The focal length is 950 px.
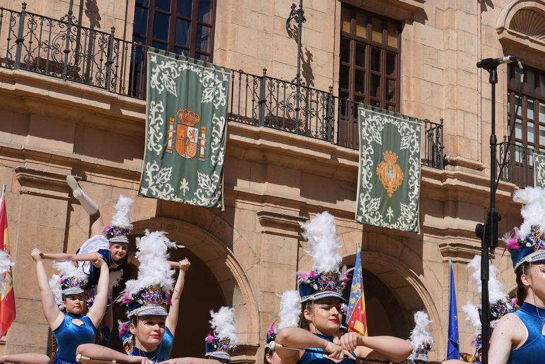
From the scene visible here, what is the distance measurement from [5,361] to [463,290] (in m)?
13.0

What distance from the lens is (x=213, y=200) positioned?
16244 millimetres

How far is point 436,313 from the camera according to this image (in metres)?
18.8

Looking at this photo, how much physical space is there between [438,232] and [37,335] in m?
8.36

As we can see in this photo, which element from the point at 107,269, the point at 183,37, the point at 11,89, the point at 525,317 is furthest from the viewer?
the point at 183,37

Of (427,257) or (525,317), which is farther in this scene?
(427,257)

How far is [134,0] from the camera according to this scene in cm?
1719

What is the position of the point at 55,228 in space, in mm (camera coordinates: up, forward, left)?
(-730, 15235, 3283)

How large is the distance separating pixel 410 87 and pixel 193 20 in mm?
4878

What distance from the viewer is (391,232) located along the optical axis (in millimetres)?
18677

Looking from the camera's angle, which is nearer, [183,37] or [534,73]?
[183,37]

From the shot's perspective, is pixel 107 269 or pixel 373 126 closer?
pixel 107 269

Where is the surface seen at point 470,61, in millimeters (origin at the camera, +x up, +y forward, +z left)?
(2615, 20460, -4288)

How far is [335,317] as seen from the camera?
22.3 feet

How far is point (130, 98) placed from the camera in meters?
16.1

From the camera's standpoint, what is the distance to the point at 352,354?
6.70 meters

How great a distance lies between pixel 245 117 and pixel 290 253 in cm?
254

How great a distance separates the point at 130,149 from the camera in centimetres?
1627

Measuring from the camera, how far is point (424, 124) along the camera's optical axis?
778 inches

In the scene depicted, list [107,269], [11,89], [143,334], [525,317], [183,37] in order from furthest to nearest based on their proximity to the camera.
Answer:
1. [183,37]
2. [11,89]
3. [107,269]
4. [143,334]
5. [525,317]

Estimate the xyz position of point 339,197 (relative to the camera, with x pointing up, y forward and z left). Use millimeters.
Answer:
(-297, 18180, -1277)

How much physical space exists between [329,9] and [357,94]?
179 centimetres

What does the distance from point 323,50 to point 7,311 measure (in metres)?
7.90
